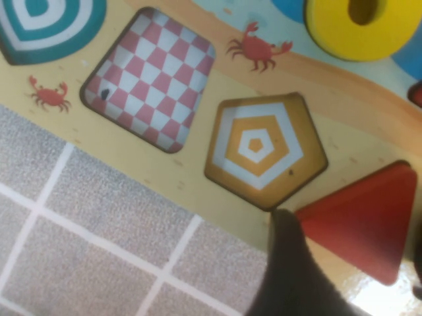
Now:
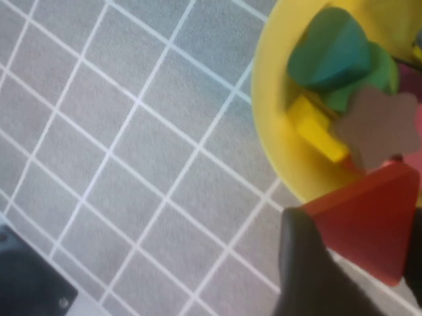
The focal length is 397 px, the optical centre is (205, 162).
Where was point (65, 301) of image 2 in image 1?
out of view
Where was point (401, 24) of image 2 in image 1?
out of view
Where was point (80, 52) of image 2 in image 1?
out of view
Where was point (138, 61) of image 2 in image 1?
out of view
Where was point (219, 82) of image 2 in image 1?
out of view
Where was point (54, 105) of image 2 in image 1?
out of view
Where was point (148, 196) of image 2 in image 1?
out of view
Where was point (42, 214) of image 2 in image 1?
out of view
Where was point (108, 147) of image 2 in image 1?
out of view
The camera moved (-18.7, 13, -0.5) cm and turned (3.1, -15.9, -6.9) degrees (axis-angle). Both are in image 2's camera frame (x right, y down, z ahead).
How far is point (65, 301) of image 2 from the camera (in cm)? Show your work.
Match in image 1: out of view, so can't triangulate
Depth by eye: about 28.0 cm
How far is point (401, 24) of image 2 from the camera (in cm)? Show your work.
Match in image 1: out of view, so can't triangulate
Depth by eye: about 18.4 cm
